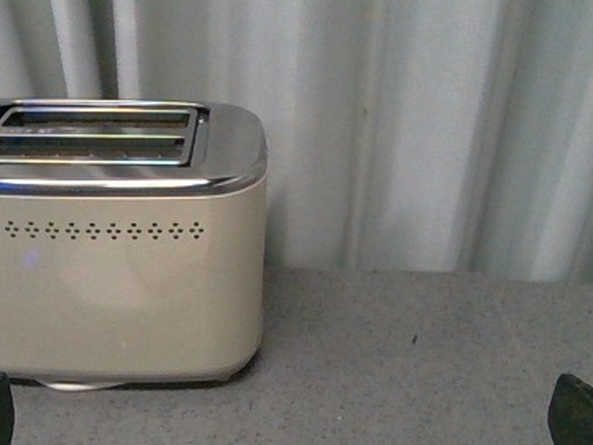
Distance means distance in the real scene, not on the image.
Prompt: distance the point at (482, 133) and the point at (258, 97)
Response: About 203 mm apart.

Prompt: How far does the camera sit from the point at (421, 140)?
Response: Estimated at 625 mm.

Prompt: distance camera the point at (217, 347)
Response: Approximately 473 mm.

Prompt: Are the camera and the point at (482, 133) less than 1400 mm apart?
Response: yes

